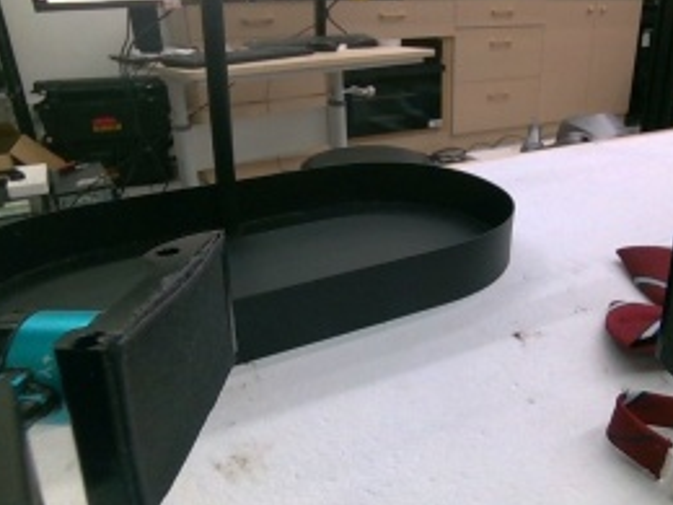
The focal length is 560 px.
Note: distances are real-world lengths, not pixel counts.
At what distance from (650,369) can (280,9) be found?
2493mm

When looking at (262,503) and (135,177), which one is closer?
(262,503)

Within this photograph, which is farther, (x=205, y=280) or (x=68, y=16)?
(x=68, y=16)

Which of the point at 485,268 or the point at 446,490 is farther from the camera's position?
the point at 485,268

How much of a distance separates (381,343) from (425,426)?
0.182 ft

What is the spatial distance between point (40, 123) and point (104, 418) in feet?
9.767

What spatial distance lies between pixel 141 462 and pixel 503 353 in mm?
187

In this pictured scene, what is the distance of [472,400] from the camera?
0.205 meters

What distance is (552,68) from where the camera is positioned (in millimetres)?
2784

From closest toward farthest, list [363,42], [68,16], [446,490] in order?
[446,490] → [363,42] → [68,16]

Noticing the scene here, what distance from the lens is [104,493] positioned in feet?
0.221

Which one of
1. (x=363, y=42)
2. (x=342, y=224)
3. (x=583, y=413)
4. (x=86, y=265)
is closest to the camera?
(x=583, y=413)

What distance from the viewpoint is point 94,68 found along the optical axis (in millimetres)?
2874

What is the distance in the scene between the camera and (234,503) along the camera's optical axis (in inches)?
6.79

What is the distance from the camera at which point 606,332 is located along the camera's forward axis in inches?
9.37

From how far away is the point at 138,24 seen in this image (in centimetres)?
168.1

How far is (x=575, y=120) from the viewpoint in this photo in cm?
273.5

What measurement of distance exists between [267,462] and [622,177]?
0.383 meters

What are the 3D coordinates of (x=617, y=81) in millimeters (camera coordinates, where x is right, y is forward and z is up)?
(1578, 2985, 960)

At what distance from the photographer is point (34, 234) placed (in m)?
0.328

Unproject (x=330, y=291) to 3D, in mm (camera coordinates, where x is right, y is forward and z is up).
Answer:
(-2, 239, -16)

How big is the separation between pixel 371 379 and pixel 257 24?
2.455m

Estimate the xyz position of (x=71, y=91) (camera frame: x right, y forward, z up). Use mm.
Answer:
(-1156, 2566, 708)
